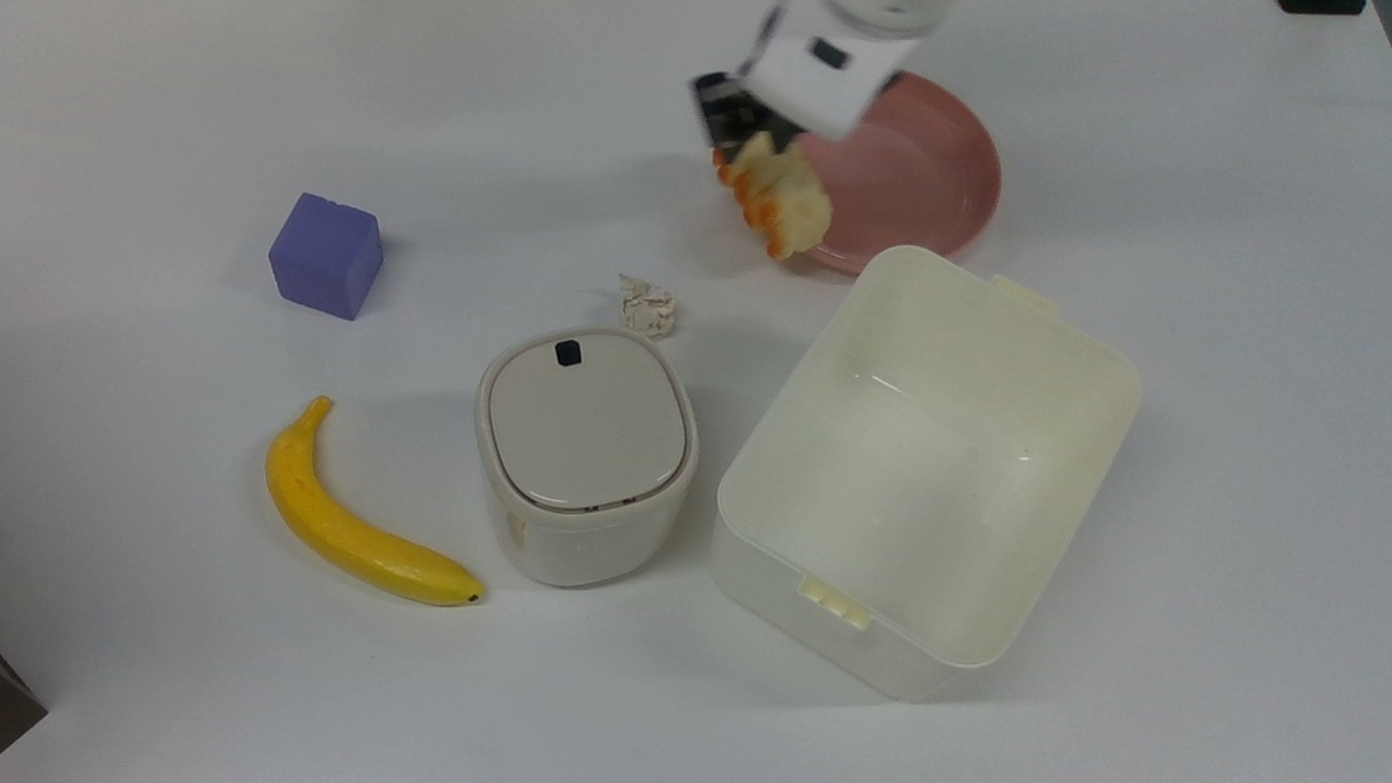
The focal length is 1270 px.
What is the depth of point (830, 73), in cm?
67.1
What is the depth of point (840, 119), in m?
0.675
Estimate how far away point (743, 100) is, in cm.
82.4
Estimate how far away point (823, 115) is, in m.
0.677
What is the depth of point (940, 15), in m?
0.663
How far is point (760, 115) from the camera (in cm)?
81.0
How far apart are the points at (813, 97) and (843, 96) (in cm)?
1.6
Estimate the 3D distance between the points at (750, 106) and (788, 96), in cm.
14.8
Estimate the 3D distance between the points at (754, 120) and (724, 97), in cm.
3.6
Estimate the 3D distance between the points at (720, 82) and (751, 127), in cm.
4.8
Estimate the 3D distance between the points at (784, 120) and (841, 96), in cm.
20.4
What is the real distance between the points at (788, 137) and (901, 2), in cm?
22.6
